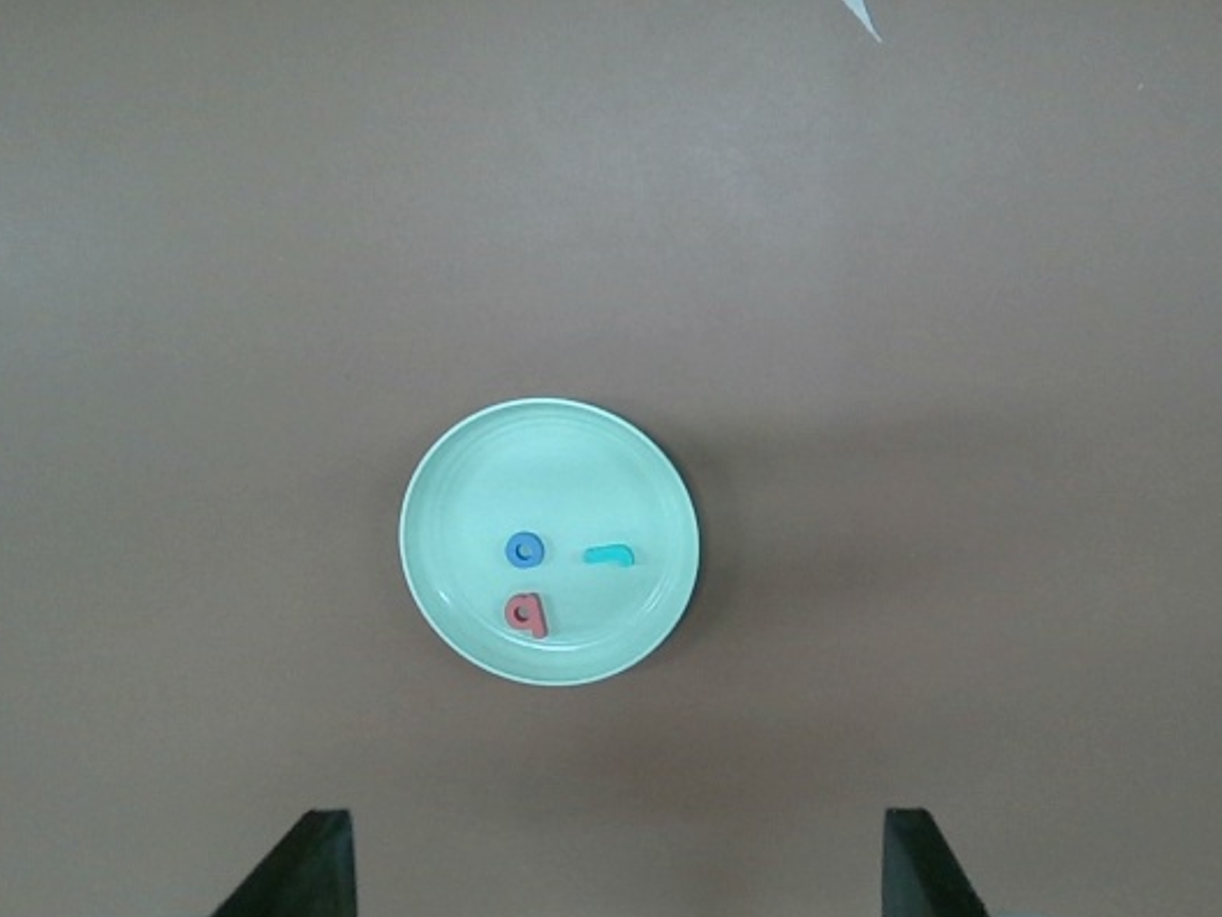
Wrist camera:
<question>How wide must the gripper open to fit around the green plate? Tell me briefly.</question>
<answer>Approximately 19.7 centimetres.</answer>
<question>How far back from the lens is the green plate? Tell me briefly.</question>
<answer>60.9 centimetres, roughly.</answer>
